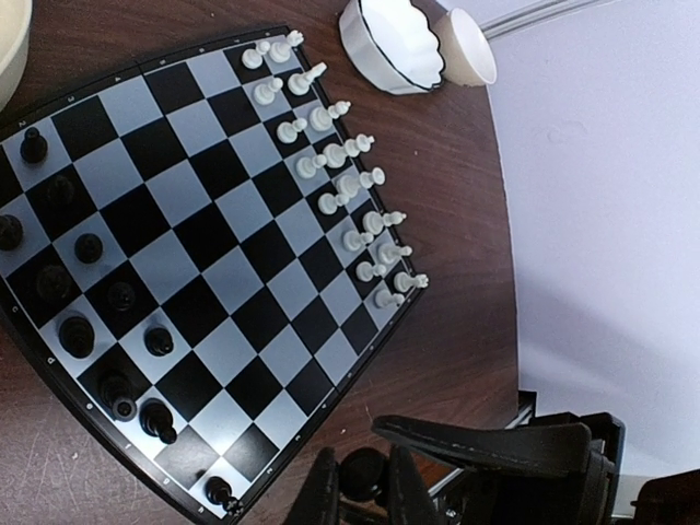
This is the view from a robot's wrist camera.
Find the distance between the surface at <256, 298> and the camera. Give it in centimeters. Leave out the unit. 22.8
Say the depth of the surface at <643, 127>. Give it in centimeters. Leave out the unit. 44.1
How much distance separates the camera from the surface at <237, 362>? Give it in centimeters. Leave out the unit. 21.5
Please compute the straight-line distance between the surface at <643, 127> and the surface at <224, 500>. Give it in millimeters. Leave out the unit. 705
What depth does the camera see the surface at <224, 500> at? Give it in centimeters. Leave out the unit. 18.7
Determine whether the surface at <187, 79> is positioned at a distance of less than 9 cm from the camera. no
